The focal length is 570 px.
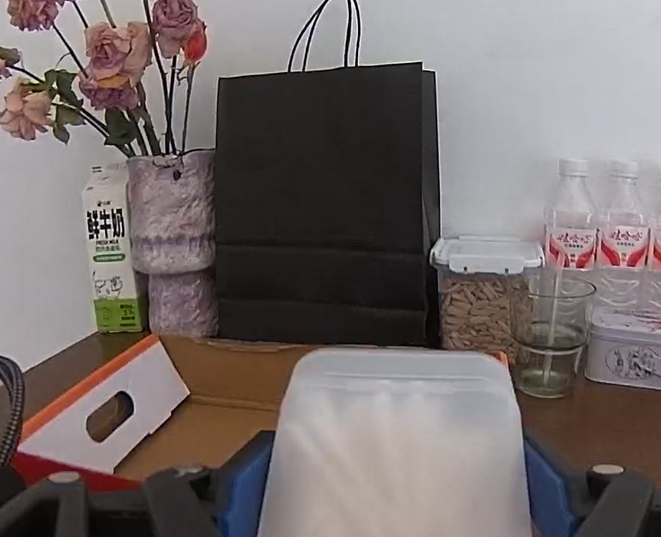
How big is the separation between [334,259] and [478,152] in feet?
0.719

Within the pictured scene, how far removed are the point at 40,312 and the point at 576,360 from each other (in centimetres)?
90.0

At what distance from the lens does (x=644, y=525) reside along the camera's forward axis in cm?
7.1

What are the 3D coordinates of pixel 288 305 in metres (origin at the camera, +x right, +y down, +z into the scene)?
(-0.049, 0.043, 0.662)

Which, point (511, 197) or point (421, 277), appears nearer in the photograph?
point (421, 277)

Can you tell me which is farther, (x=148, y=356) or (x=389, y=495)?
(x=148, y=356)

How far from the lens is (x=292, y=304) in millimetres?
660

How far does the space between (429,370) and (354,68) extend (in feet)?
1.672

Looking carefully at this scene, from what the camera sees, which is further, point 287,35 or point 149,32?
point 287,35

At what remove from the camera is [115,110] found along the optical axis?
0.675m

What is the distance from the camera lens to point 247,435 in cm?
48.7

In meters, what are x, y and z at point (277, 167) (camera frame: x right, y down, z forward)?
(-0.060, -0.114, 0.637)

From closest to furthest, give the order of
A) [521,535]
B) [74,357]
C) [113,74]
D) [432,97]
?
[521,535] < [113,74] < [432,97] < [74,357]

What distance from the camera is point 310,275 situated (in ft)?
2.121

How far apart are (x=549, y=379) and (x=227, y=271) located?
0.389m

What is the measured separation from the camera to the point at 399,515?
10.8 centimetres

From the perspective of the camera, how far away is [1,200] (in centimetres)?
94.1

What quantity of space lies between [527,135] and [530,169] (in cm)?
4.1

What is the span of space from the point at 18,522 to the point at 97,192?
73.4 centimetres

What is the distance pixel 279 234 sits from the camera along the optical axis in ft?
2.137

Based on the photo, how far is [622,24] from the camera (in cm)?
57.3

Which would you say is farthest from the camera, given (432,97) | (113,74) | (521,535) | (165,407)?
(432,97)

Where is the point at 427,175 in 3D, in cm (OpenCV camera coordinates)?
(10.1, -9.9, 59.2)
